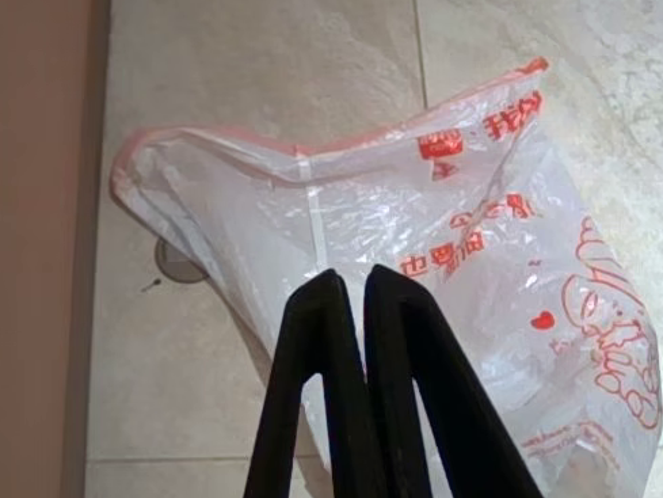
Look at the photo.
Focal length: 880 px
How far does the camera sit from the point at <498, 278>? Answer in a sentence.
The camera sees the point at <498, 278> at a depth of 26.2 inches.

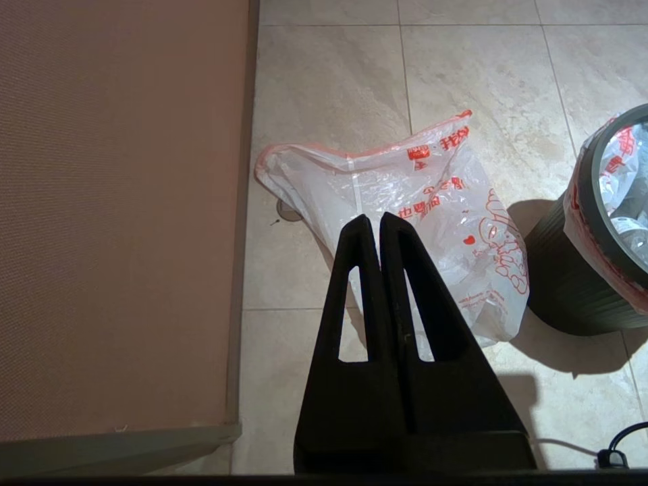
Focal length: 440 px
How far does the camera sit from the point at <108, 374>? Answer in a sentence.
The camera sees the point at <108, 374> at a depth of 12.0 inches.

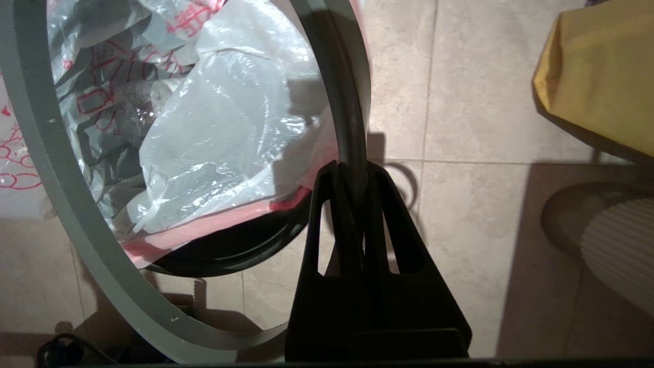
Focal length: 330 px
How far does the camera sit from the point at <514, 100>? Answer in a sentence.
The camera sees the point at <514, 100> at a depth of 20.2 inches.

